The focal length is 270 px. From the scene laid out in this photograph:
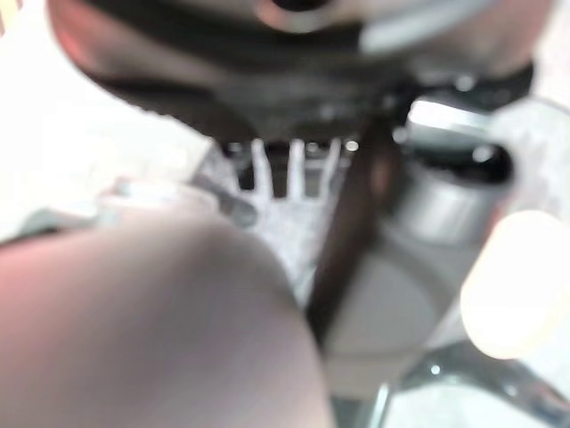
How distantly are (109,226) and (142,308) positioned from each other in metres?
0.044

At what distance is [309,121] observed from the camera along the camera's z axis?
0.065 metres

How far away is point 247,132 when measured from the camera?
0.075 m

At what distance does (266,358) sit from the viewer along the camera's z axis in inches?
2.79

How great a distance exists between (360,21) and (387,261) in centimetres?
4.4

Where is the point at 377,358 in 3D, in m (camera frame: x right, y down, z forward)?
(0.025, 0.042, 0.084)

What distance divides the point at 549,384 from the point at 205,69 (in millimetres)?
650

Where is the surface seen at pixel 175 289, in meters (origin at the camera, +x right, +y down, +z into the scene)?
(-0.033, 0.017, 0.072)

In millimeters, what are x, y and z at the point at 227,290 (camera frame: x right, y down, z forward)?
(-21, 19, 79)

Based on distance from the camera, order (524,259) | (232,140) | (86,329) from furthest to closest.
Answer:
(524,259) > (232,140) > (86,329)

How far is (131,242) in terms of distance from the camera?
84 millimetres

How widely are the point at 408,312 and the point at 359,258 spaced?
0.070 ft

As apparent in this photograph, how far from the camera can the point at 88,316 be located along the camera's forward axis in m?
0.064

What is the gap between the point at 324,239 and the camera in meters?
0.080

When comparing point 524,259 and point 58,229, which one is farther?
point 524,259

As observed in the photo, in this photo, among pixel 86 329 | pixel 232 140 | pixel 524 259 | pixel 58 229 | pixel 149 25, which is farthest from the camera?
pixel 524 259

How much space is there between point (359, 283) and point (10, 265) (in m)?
0.100

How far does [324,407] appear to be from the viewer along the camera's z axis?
0.285 ft

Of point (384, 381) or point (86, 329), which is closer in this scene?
point (86, 329)

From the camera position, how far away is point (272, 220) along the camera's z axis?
597 millimetres

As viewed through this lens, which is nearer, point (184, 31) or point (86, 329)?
point (184, 31)

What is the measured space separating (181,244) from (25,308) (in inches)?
1.56

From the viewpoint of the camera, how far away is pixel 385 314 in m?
0.070
